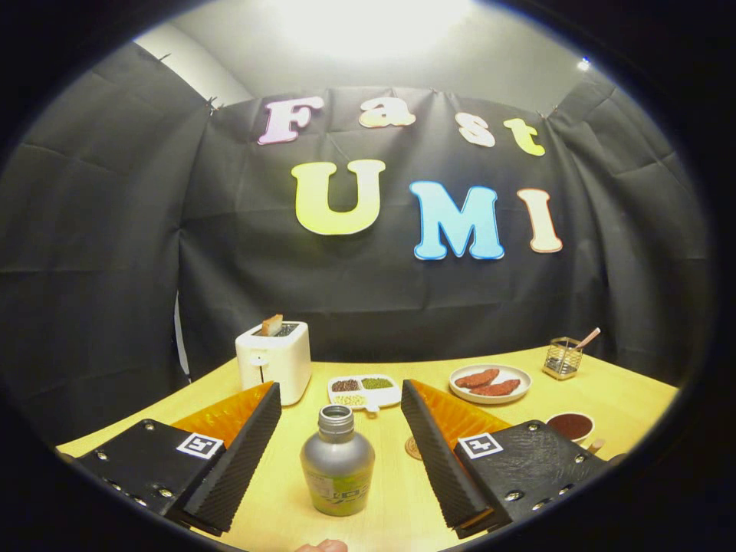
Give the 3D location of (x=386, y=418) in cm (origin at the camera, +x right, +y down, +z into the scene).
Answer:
(3.8, 28.4, 37.2)

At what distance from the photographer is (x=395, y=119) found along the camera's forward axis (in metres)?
0.78

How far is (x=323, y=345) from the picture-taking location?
28.79 inches

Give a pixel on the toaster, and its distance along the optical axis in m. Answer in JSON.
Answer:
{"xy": [274, 360], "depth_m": 0.372}

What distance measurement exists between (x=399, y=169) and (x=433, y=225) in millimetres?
245

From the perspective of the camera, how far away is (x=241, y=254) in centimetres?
72.6

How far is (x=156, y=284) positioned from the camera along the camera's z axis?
597mm

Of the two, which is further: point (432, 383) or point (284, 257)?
point (284, 257)

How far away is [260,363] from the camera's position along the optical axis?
355 mm

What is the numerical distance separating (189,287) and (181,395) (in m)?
0.49

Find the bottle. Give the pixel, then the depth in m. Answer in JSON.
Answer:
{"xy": [337, 469], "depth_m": 0.133}

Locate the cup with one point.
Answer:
(571, 427)

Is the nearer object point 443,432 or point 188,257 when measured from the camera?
point 443,432

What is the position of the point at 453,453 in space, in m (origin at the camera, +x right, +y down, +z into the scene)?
(0.033, 0.073, 0.065)

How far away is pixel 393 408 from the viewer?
0.41 meters

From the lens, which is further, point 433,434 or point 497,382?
point 497,382

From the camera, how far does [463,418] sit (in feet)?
0.30

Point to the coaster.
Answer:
(412, 448)

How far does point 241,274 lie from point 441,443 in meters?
0.78

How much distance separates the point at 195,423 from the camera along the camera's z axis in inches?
2.76

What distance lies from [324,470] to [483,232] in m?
0.83
